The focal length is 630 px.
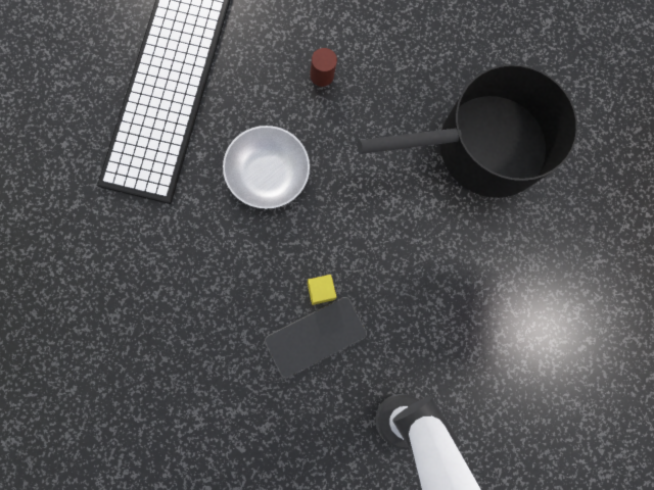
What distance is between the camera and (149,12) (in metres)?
1.153

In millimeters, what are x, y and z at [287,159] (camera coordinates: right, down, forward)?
(-70, -150, 1112)

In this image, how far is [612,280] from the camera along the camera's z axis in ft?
3.677

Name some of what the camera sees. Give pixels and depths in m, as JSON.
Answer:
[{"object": "phone", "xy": [315, 337], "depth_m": 1.054}, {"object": "cylinder", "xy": [323, 66], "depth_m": 1.093}, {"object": "bowl", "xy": [266, 166], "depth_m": 1.109}]

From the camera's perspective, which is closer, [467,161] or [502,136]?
[467,161]

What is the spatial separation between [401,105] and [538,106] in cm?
23.9

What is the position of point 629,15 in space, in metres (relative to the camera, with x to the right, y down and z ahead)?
(0.573, -0.434, 1.225)

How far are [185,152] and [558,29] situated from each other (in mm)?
733

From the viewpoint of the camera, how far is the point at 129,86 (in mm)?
1108

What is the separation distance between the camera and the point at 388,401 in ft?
3.341

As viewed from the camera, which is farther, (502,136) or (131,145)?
(502,136)

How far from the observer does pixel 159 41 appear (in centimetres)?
112.5

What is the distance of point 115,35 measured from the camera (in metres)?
1.139

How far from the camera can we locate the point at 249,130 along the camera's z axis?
1087mm

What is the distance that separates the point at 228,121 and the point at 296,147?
5.37 inches

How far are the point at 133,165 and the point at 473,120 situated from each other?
0.610 m

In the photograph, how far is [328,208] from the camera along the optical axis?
1107mm
